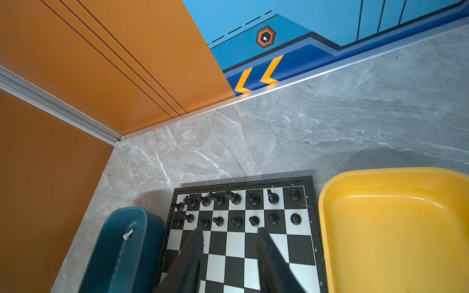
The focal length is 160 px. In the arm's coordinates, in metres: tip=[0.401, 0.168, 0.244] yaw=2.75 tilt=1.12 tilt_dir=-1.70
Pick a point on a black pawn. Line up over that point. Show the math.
Black pawn: pixel (253, 219)
Spot straight below the gripper: (291, 250)
Gap right in the image ≈ -0.050 m
Gap up in the image ≈ 0.042 m
Image right, in the arm's axes = (cos(yaw), sin(yaw)) = (cos(2.75), sin(2.75)) = (-0.924, 0.382)
Image up, in the arm's axes = (-sin(yaw), cos(yaw)) = (-0.382, -0.924)
Move = gap right * image right + gap up * image up = -0.050 * (-0.924, 0.382) + 0.042 * (-0.382, -0.924) = (0.030, -0.058) m
New position = tip + move = (0.401, 0.168) + (0.030, -0.058) = (0.431, 0.110) m
Length of the move = sqrt(0.030^2 + (-0.058)^2) = 0.065 m
Lined up to begin with (within 0.02 m)? 0.065 >= 0.02, so no
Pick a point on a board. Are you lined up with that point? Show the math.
Board: pixel (228, 266)
Spot straight below the gripper: (291, 250)
Gap right in the image ≈ -0.107 m
Gap up in the image ≈ -0.018 m
Image right, in the arm's axes = (cos(yaw), sin(yaw)) = (cos(2.75), sin(2.75)) = (-0.924, 0.382)
Image up, in the arm's axes = (-sin(yaw), cos(yaw)) = (-0.382, -0.924)
Move = gap right * image right + gap up * image up = -0.107 * (-0.924, 0.382) + (-0.018) * (-0.382, -0.924) = (0.106, -0.024) m
New position = tip + move = (0.401, 0.168) + (0.106, -0.024) = (0.507, 0.144) m
Length of the move = sqrt(0.106^2 + (-0.024)^2) = 0.109 m
Lined up (within 0.02 m)? 0.109 >= 0.02, so no
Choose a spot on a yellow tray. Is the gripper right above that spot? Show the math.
Yellow tray: pixel (394, 215)
Spot straight below the gripper: (291, 250)
Gap right in the image ≈ 0.142 m
Gap up in the image ≈ 0.036 m
Image right, in the arm's axes = (cos(yaw), sin(yaw)) = (cos(2.75), sin(2.75)) = (-0.924, 0.382)
Image up, in the arm's axes = (-sin(yaw), cos(yaw)) = (-0.382, -0.924)
Move = gap right * image right + gap up * image up = 0.142 * (-0.924, 0.382) + 0.036 * (-0.382, -0.924) = (-0.145, 0.021) m
New position = tip + move = (0.401, 0.168) + (-0.145, 0.021) = (0.256, 0.189) m
Length of the move = sqrt((-0.145)^2 + 0.021^2) = 0.147 m
Lined up (within 0.02 m)? 0.147 >= 0.02, so no
